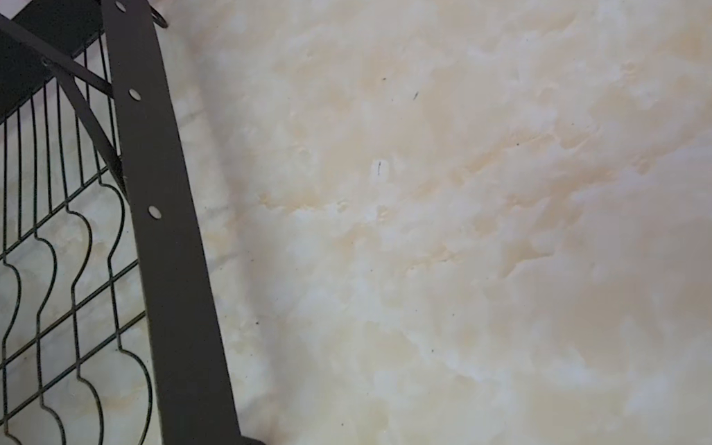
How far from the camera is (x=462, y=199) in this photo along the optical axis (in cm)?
25.1

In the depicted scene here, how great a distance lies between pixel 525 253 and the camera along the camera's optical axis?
0.225 metres

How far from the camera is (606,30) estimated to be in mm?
240

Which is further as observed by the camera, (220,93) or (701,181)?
(220,93)

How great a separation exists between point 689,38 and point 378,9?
0.195 m

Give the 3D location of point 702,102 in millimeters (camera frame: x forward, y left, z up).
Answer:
(204, -166, 54)

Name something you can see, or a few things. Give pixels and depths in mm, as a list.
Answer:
- rack [171, 247]: 276 mm

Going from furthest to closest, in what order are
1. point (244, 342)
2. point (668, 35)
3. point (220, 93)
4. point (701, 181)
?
1. point (220, 93)
2. point (244, 342)
3. point (668, 35)
4. point (701, 181)

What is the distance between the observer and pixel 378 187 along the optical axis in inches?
11.03

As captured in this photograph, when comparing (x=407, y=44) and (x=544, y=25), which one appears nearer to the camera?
(x=544, y=25)

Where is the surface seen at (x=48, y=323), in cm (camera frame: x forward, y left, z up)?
(35.6, 21.3, -6.7)

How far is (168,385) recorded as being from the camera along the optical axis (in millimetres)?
222

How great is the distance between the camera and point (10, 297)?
1.272 ft

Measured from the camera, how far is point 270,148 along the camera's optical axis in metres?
0.335

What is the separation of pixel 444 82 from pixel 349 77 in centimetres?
7.1

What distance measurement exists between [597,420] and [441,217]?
0.393 ft

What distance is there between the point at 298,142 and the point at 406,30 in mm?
100

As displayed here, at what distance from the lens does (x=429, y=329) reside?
0.237m
